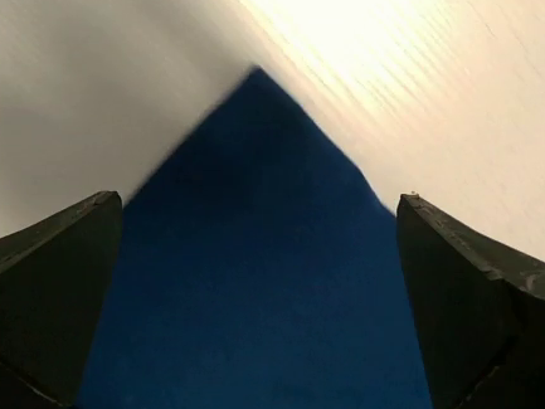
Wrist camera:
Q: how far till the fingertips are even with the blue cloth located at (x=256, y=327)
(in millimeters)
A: ~6mm
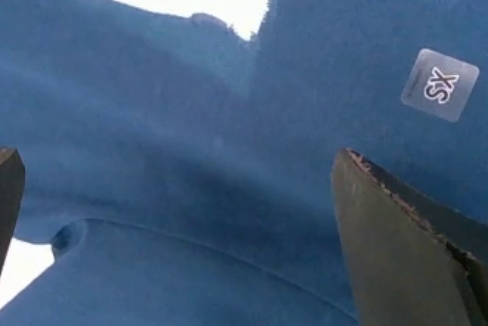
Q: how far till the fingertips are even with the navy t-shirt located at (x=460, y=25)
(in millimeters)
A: ~55mm
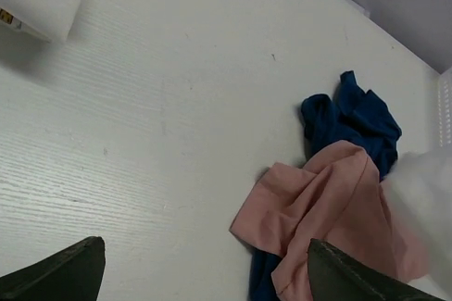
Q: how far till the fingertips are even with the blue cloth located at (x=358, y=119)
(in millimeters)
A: ~300mm
